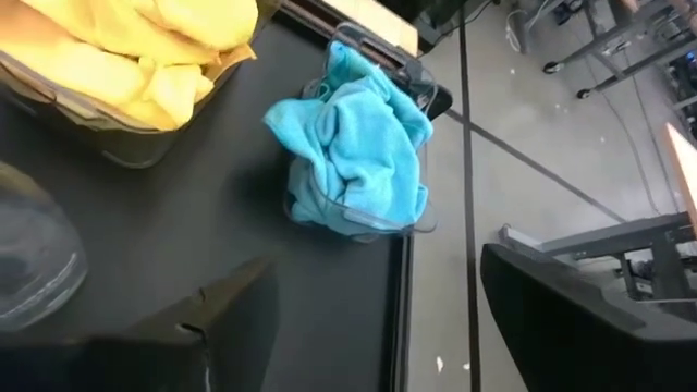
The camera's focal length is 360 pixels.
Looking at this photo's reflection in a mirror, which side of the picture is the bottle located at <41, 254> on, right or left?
Right.
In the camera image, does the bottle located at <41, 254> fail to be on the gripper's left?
No.
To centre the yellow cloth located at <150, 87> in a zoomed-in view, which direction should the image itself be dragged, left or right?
Right.
